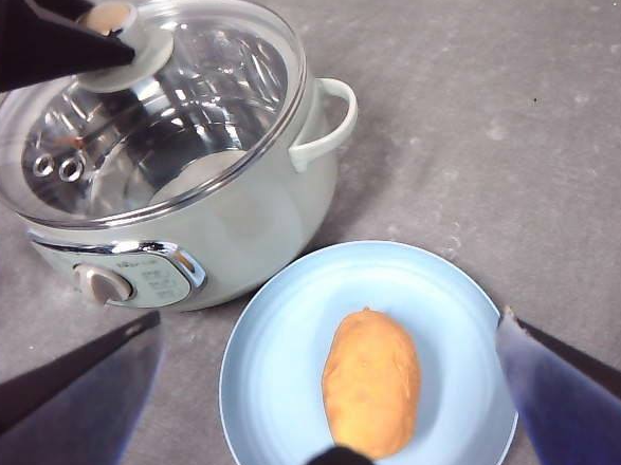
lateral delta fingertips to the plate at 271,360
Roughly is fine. Left 4 centimetres.
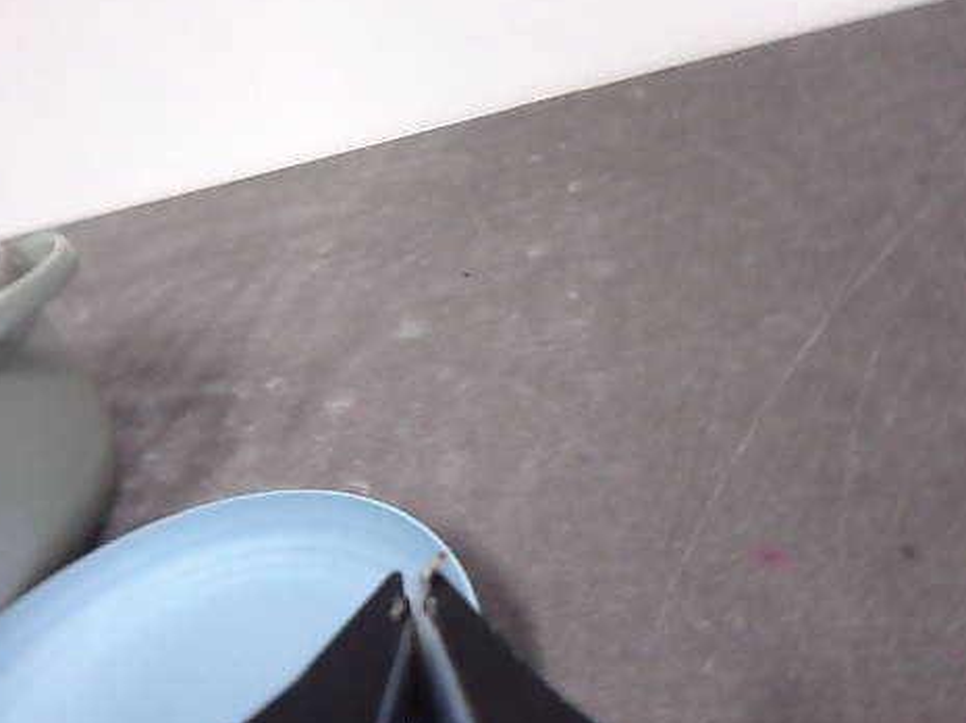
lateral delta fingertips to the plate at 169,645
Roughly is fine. Left 9 centimetres.
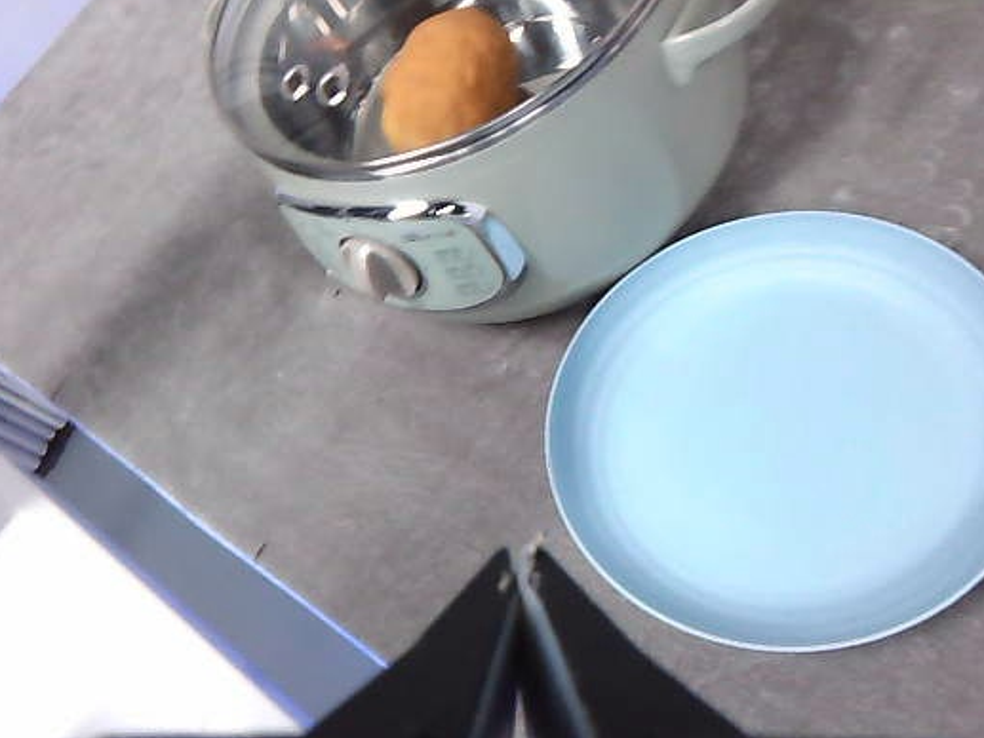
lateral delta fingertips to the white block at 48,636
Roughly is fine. Left 26 centimetres.
